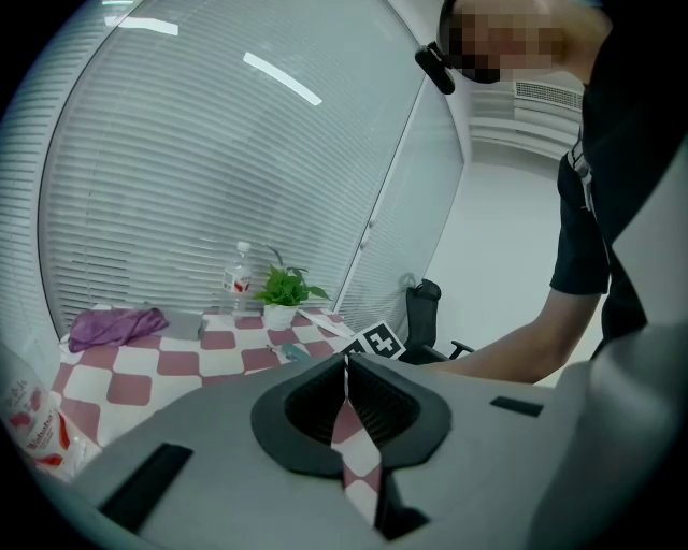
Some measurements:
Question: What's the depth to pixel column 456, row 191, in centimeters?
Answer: 143.6

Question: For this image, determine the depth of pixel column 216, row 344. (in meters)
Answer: 0.305

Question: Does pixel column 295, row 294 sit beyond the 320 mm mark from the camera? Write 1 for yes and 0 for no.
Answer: 1

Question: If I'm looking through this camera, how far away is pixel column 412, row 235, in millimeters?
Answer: 1093

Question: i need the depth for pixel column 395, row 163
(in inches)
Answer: 26.7

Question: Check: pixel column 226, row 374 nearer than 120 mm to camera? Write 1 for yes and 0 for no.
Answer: 0

